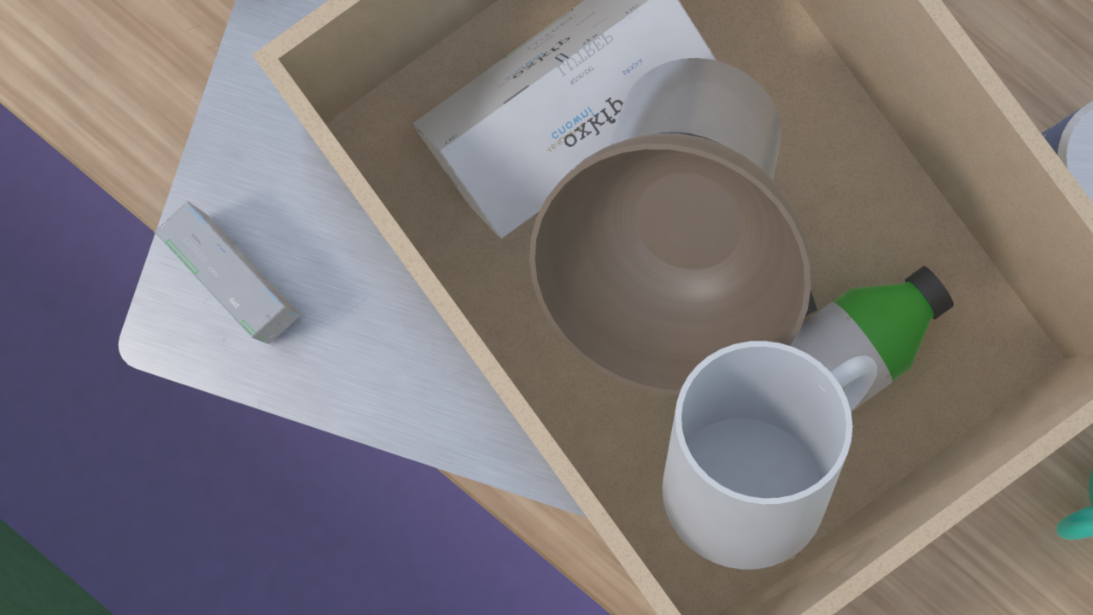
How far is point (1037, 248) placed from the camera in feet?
3.791

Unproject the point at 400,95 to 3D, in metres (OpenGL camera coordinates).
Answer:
(-0.089, 0.130, -1.270)

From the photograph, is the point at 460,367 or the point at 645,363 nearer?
the point at 645,363

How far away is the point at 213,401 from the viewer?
6.713ft

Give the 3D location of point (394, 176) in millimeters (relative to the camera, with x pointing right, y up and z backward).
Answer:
(-93, 80, -1267)

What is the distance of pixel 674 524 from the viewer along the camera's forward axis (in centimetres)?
108.9

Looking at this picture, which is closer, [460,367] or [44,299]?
[460,367]

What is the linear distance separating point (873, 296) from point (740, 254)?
13.6 cm

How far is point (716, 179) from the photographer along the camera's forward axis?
1.093 meters

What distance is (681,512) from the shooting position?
3.493 feet

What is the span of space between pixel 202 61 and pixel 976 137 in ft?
1.557

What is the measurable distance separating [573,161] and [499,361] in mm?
148

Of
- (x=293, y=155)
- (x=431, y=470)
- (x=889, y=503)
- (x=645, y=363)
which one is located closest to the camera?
(x=645, y=363)

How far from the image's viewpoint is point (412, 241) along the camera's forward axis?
1264 mm

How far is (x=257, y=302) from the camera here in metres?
1.190

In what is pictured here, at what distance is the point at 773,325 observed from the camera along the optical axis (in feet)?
3.574

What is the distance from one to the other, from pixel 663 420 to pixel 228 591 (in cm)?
89.1
